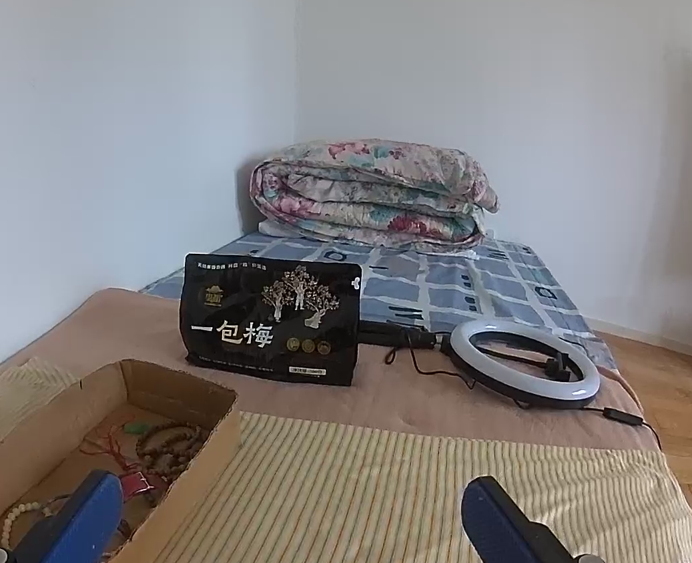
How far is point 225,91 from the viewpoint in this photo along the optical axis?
1096mm

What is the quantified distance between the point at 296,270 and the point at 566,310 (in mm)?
736

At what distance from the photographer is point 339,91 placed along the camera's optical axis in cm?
157.9

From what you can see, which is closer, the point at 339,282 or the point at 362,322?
the point at 339,282

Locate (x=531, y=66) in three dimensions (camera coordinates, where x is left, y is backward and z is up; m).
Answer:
(-0.768, -1.384, 0.894)

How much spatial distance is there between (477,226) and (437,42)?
0.844 meters

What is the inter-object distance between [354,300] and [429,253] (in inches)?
30.62

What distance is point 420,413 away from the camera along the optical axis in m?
0.470

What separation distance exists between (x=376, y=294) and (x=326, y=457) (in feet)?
1.691

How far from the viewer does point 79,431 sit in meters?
0.342

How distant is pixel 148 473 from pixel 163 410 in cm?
9.6

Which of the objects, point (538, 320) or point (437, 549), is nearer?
point (437, 549)

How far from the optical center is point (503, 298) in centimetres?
93.5

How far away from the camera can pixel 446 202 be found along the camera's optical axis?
1.175 meters

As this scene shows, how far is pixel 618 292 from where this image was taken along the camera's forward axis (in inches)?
61.68

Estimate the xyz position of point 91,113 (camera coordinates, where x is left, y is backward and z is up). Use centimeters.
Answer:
(45.5, -62.2, 34.1)

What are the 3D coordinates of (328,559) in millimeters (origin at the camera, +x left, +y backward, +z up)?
(8, -267, -214)

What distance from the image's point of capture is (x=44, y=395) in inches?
15.83

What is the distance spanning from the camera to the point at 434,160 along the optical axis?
44.98 inches

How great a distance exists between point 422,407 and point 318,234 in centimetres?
85.6

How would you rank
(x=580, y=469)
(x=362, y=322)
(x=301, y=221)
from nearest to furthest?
(x=580, y=469) < (x=362, y=322) < (x=301, y=221)

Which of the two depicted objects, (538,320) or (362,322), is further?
(538,320)

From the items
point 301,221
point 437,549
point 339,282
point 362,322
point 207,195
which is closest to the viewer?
point 437,549
